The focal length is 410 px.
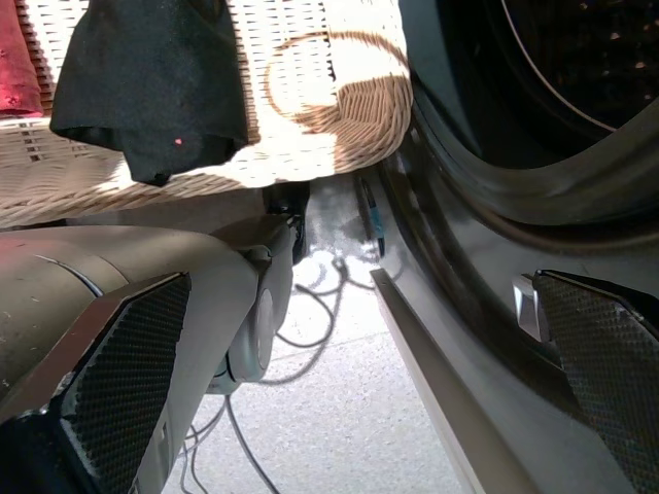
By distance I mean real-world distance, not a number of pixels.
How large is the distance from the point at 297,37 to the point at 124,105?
0.416ft

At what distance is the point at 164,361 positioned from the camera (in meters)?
0.092

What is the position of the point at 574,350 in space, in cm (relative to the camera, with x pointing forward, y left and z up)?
(8.9, -5.5, -2.3)

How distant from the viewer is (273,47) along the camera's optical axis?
276 mm

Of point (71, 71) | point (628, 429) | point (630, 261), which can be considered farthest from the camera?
point (71, 71)

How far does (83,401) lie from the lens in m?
0.066

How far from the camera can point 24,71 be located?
0.242 m

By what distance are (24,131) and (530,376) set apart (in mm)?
317

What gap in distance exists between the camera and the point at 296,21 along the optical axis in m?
0.276

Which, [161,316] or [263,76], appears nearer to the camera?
[161,316]

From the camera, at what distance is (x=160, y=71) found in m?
0.219

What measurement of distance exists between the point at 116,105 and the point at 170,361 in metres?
0.182

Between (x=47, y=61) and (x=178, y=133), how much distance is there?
0.361ft

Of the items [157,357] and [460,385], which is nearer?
[157,357]

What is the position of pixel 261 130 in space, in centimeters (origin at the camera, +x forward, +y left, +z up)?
(28.0, 4.6, 8.0)

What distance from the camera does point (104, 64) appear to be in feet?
0.720

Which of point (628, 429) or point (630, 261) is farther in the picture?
point (630, 261)

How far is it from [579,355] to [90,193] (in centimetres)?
23.1

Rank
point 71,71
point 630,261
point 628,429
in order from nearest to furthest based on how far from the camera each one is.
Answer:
point 628,429, point 630,261, point 71,71

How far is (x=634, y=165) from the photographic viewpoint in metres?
0.100

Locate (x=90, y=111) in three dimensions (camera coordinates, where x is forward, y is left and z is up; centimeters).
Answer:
(22.3, 13.2, 7.5)

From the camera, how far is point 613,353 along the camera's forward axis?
7.7 centimetres

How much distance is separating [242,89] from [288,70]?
0.134 ft
